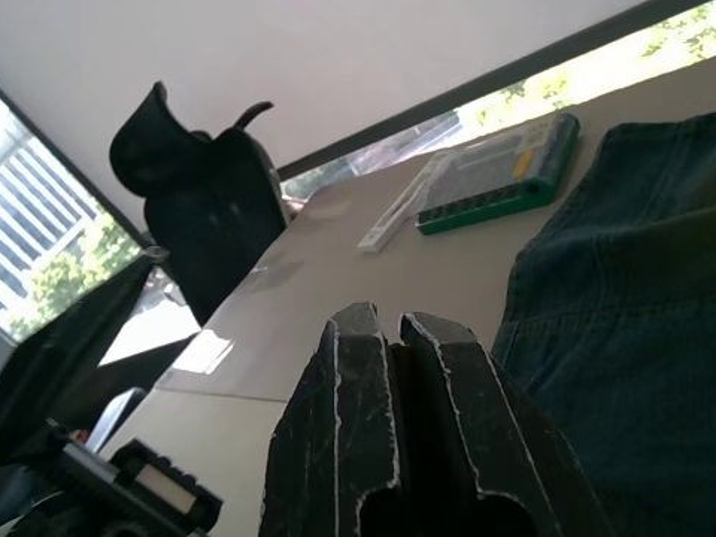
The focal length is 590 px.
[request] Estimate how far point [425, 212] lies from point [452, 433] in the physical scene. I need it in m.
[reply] 0.529 meters.
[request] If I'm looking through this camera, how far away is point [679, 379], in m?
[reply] 0.288 meters.
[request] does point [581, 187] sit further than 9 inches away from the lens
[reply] Yes.
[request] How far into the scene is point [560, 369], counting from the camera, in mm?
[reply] 341 millimeters.
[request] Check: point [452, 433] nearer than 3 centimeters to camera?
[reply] No.
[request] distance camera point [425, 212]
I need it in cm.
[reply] 58.6 centimeters.
